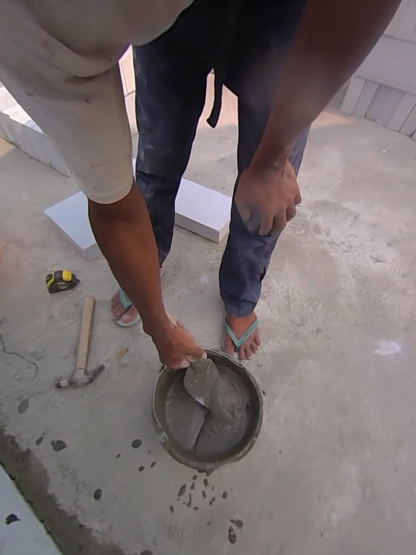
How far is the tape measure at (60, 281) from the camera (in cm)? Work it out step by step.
Opposite edges: (46, 287), (79, 279)
Real span ~ 11.6 cm
Span in pixels = sqrt((79 - 46)**2 + (287 - 279)**2) = 34 px
Focal length ~ 280 px
Distance from the camera = focal length * real span / span in pixels = 280 * 11.6 / 34 = 95.5 cm
